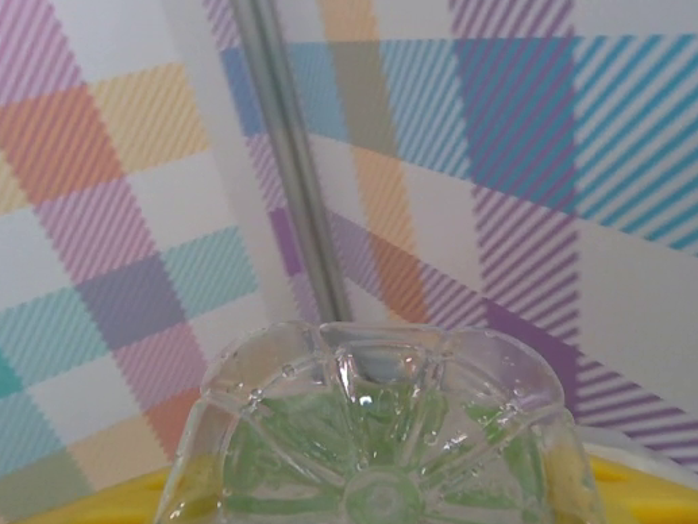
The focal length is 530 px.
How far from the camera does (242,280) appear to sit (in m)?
0.63

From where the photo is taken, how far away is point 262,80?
542 mm

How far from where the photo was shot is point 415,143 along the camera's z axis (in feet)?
1.26

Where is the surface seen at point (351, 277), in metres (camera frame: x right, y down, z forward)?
(0.004, 0.018, 0.618)

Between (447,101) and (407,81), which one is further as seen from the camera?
(407,81)

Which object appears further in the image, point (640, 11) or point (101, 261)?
point (101, 261)

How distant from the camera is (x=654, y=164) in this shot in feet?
0.72

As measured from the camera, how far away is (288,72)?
1.756 feet

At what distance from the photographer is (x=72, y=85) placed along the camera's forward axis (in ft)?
1.61

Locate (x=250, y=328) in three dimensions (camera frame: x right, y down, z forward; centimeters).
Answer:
(-12.0, 8.2, 65.3)

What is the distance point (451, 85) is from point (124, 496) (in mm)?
300

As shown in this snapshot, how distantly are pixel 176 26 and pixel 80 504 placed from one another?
20.58 inches

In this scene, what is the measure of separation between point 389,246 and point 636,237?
26.8 centimetres

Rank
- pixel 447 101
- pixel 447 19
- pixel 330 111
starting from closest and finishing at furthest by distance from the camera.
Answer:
pixel 447 19, pixel 447 101, pixel 330 111

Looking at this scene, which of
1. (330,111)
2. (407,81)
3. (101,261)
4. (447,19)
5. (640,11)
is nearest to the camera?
(640,11)

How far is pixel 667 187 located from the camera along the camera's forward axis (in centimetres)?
21.8

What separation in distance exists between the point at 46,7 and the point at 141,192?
17.3cm

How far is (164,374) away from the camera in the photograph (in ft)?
2.04

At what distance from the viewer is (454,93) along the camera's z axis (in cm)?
32.3

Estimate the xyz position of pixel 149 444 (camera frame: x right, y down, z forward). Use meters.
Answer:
(-0.241, 0.222, 0.643)

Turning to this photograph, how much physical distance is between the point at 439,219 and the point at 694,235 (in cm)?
19.7

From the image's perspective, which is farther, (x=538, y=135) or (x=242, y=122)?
(x=242, y=122)

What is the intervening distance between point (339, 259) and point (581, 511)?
561mm
